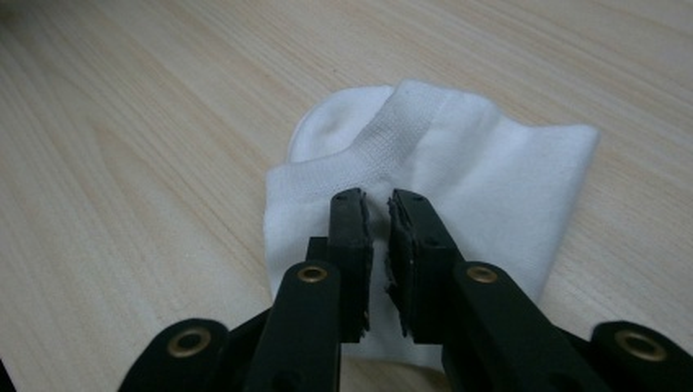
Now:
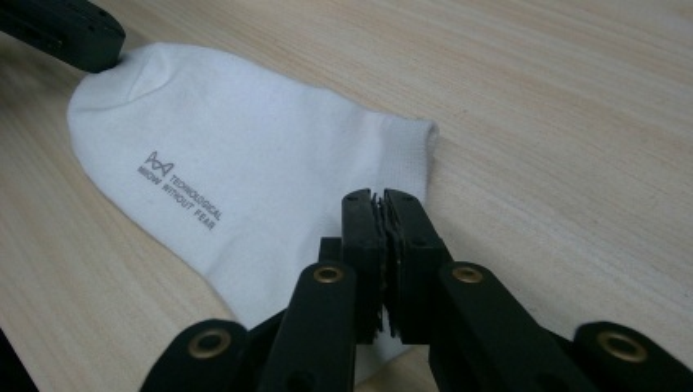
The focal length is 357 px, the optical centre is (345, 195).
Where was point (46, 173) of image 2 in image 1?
[59, 187]
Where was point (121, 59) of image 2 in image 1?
moved
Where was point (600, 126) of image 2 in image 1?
[689, 219]
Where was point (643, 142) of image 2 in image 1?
out of view
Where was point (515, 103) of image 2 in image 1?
[595, 179]
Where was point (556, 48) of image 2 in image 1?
[640, 121]
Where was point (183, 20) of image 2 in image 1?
[226, 28]
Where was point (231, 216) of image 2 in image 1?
moved
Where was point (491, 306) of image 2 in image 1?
on the gripper
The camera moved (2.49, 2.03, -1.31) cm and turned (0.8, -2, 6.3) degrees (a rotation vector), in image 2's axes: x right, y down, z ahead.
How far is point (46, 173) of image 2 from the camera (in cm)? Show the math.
Same point in image 1: (59, 187)
Lens distortion: small
Without the rotation = (59, 187) rotated by (-0.8, 2, -6.3) degrees = (80, 222)
Shift in y = 222 − 173 = 49 px
Pixels from centre = 222 − 195 = 27 px
Depth = (focal length × move down − pixels from centre × move ahead) ÷ shift = (357 × 2.03 − 27 × (-1.31)) ÷ 49 = (724.71 − (-35.37)) ÷ 49 = 760.08 ÷ 49 = 15.5 cm
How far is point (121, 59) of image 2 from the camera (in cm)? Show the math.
Same point in image 1: it moved, so can't triangulate
Depth by eye ≈ 16.9 cm
